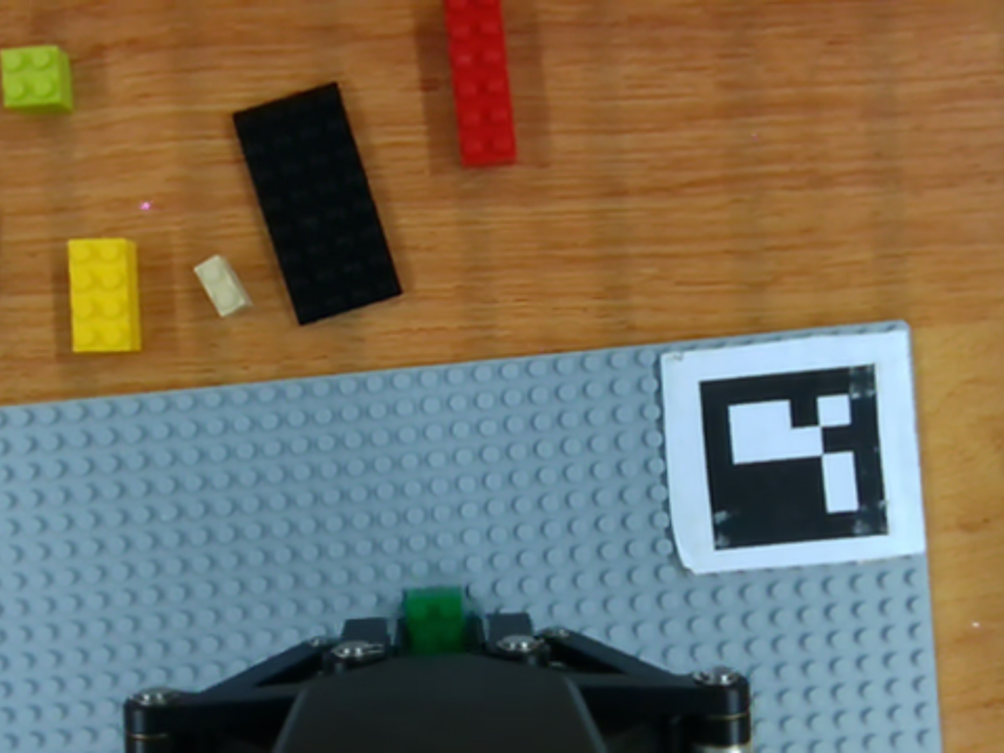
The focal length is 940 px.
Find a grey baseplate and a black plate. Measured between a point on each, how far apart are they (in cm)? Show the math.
Grey baseplate: at (185, 521), depth ≈ 28.0 cm
Black plate: at (314, 172), depth ≈ 27.4 cm
Offset in the image plane ≈ 10.9 cm
Depth offset = 28.0 - 27.4 = 0.6 cm
Distance = √(offset in the image plane² + depth offset²) = √(10.9² + 0.6²) = 10.9 cm
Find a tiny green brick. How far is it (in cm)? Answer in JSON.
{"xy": [436, 613], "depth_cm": 26.7}
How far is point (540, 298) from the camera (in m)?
0.279
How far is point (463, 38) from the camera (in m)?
0.266
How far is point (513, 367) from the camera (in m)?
0.277
